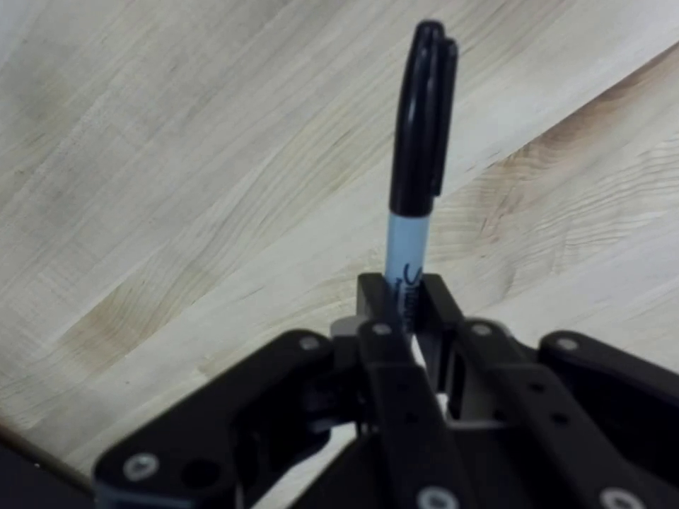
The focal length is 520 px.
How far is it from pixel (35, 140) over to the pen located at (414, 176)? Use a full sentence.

Going straight from pixel (35, 140) to the pen located at (414, 176) covers 243 millimetres.

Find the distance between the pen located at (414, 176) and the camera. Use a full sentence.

From where the picture was taken, the pen located at (414, 176) is about 144 millimetres away.

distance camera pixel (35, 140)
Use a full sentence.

From the viewpoint of this photo, pixel (35, 140) is 285 millimetres away.

